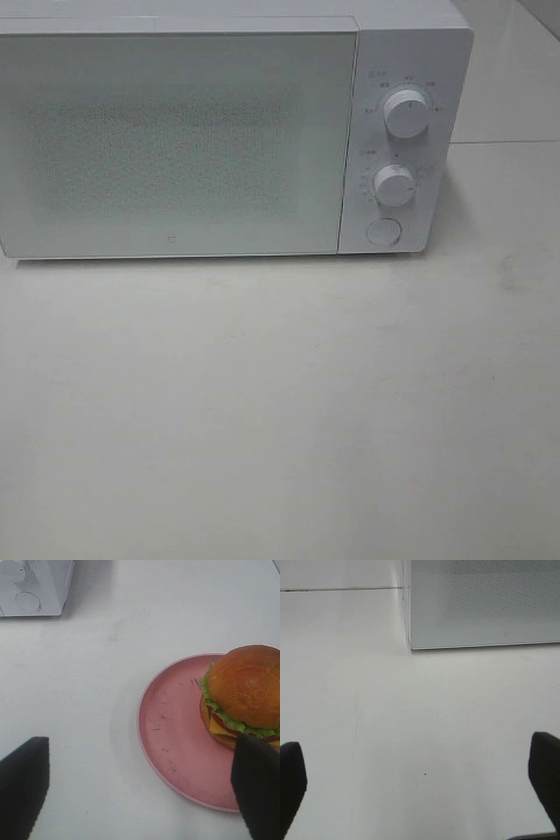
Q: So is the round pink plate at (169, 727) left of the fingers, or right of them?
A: Right, judging by the image.
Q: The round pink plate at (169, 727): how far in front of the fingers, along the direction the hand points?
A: That'd be 240 millimetres.
